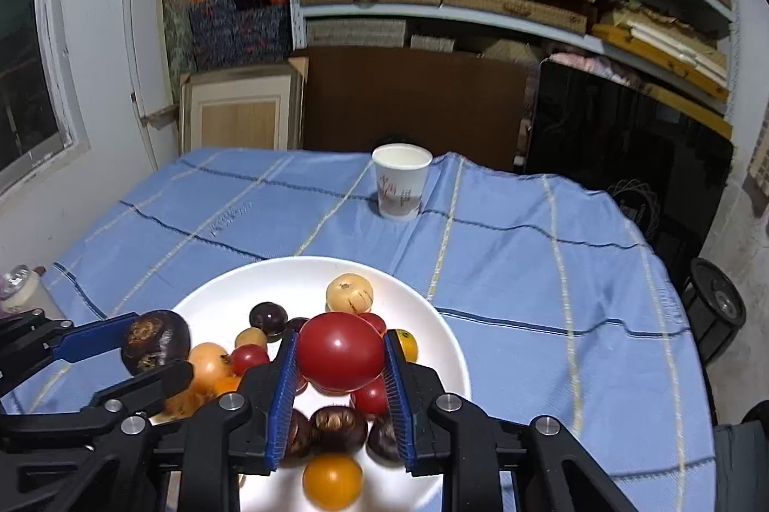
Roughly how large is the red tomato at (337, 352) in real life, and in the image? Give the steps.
Real size ≈ 2.9 cm
Opposite edges: (297, 352), (383, 352)
Apparent size = 383 - 297 = 86 px
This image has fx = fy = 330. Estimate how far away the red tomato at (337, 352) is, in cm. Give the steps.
Depth = focal length × real size / apparent size = 330 × 2.9 / 86 = 11.1 cm
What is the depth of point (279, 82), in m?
1.173
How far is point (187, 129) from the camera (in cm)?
137.1
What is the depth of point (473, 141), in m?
1.107
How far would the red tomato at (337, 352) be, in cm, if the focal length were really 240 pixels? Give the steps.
Depth = focal length × real size / apparent size = 240 × 2.9 / 86 = 8.1 cm
